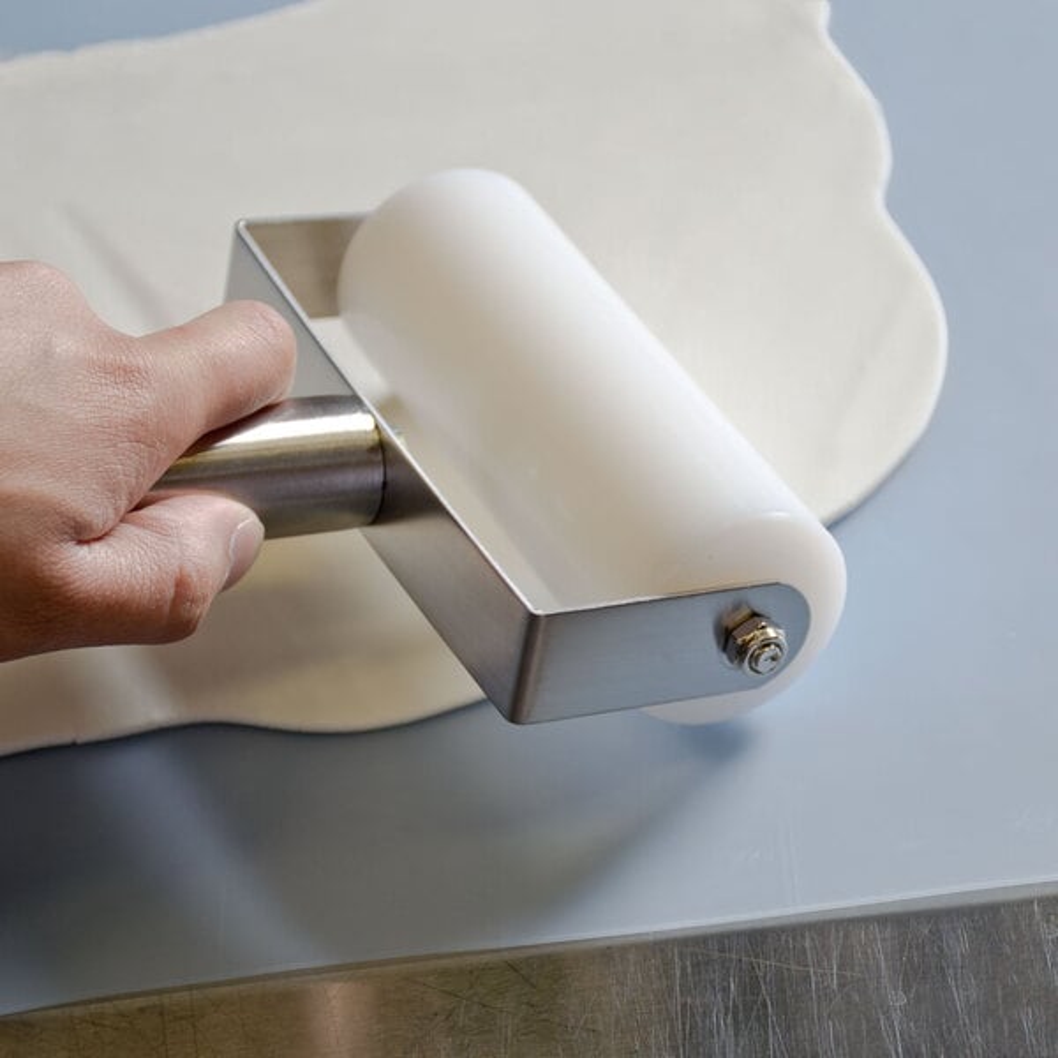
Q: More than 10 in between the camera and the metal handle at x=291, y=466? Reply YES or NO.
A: YES
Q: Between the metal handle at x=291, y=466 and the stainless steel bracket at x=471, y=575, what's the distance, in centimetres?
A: approx. 4.9 cm
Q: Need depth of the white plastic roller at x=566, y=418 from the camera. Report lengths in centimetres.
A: approx. 54.8 cm
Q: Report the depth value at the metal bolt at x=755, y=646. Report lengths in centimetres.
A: approx. 53.2 cm
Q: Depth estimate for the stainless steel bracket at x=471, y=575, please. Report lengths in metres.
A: approx. 0.532 m
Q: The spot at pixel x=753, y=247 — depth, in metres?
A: approx. 0.700 m
